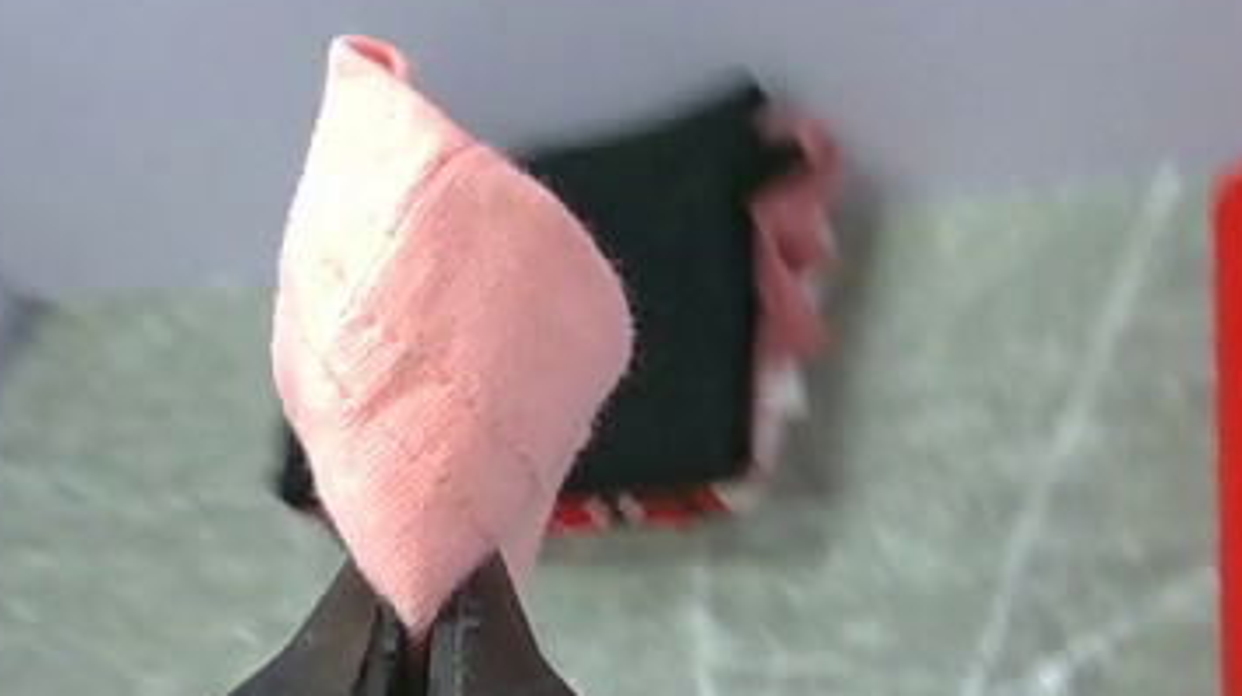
- distance from camera to the pink cloth near <446, 313>? A rough figure will do.
- 13 centimeters
- How wide does the hand have to open to take the pink cloth near <446, 313>? A rough figure will do.
- 3 centimeters
